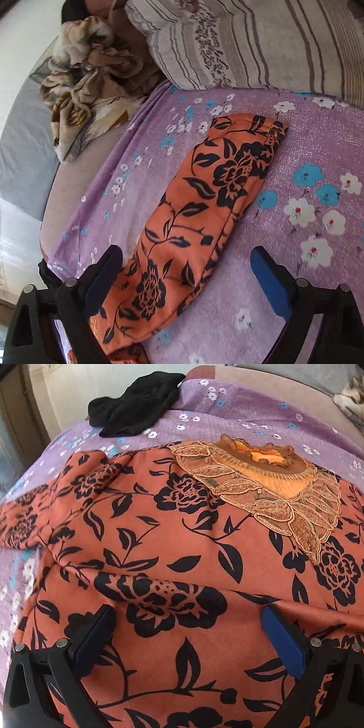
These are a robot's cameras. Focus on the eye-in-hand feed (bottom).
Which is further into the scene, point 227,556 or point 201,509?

point 201,509

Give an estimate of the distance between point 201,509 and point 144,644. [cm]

11.6 cm

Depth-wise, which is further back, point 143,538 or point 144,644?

point 143,538

